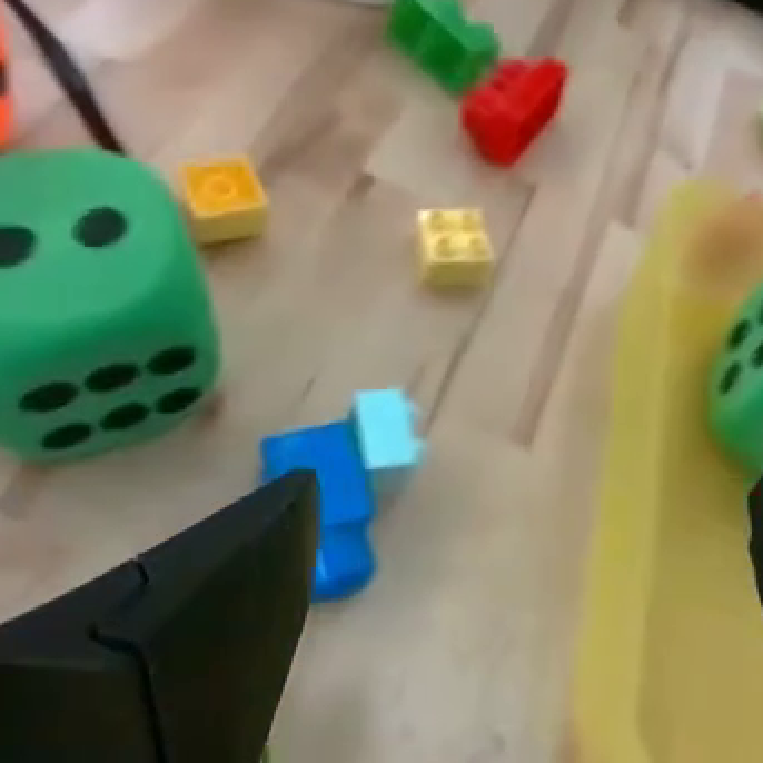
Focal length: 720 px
Moving the small blue brick at x=316, y=448 and the green brick at x=450, y=43 only sideways so that one eclipses the other as seen from the camera, which gets eclipsed, the small blue brick at x=316, y=448 or the green brick at x=450, y=43?
The green brick.

If the arm picks up objects in order from the right of the image to the left, which does it grab first, the green brick at x=450, y=43 or the small blue brick at x=316, y=448?
The green brick.

Which way should I slide the picture under the crop box to centre the green die at x=54, y=274, left or right?
Right.

A gripper starting at the camera moves straight at a fixed speed. Which of the green die at x=54, y=274 or the green brick at x=450, y=43 takes less time to reach?
The green die.

Which is safer from a crop that removes the bottom part of the photo, the small blue brick at x=316, y=448 or the green die at x=54, y=274?
The green die.

Does hugging the right side of the frame give more or less clearance from the green die at x=54, y=274 than hugging the left side?
More.

